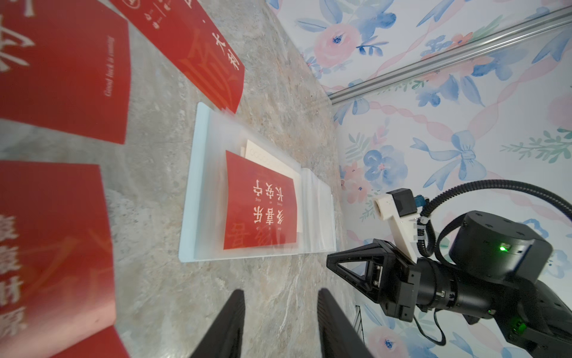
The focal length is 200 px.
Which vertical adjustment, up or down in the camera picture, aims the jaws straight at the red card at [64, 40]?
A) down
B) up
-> B) up
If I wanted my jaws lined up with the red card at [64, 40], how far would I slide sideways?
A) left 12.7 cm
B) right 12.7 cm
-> A) left 12.7 cm
